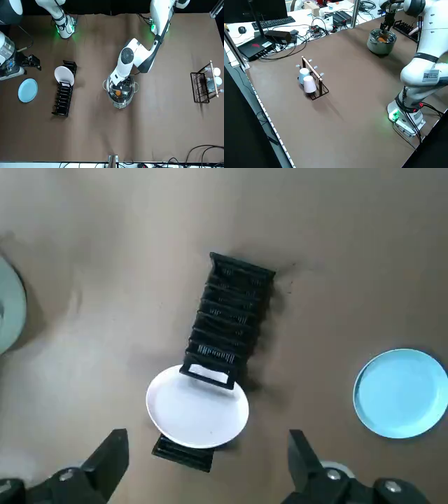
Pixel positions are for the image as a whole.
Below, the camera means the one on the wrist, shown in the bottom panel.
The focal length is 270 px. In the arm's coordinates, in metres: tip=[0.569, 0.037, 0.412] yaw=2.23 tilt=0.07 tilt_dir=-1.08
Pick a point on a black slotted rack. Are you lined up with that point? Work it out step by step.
Black slotted rack: pixel (231, 308)
Spot straight below the gripper: (234, 345)
Error right in the picture ≈ -0.004 m
Error up in the picture ≈ 0.071 m
Picture right, in the arm's axes = (cos(yaw), sin(yaw)) = (cos(2.23), sin(2.23)) = (-0.612, 0.790)
Picture up, in the arm's axes = (-sin(yaw), cos(yaw)) = (-0.790, -0.612)
Move = error right · picture right + error up · picture up = -0.004 · (-0.612, 0.790) + 0.071 · (-0.790, -0.612) = (-0.054, -0.047) m
Target = tip + move = (0.569, 0.037) + (-0.054, -0.047) = (0.515, -0.010) m
Distance to move = √((-0.054)² + (-0.047)²) = 0.072 m
Lined up (within 0.02 m)? 0.072 ≥ 0.02, so no
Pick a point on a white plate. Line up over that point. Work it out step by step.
White plate: pixel (197, 407)
Spot straight below the gripper: (234, 345)
Error right in the picture ≈ -0.065 m
Error up in the picture ≈ -0.109 m
Picture right, in the arm's axes = (cos(yaw), sin(yaw)) = (cos(2.23), sin(2.23)) = (-0.612, 0.790)
Picture up, in the arm's axes = (-sin(yaw), cos(yaw)) = (-0.790, -0.612)
Move = error right · picture right + error up · picture up = -0.065 · (-0.612, 0.790) + (-0.109) · (-0.790, -0.612) = (0.126, 0.015) m
Target = tip + move = (0.569, 0.037) + (0.126, 0.015) = (0.695, 0.052) m
Distance to move = √(0.126² + 0.015²) = 0.127 m
Lined up already (within 0.02 m)? 0.127 ≥ 0.02, so no
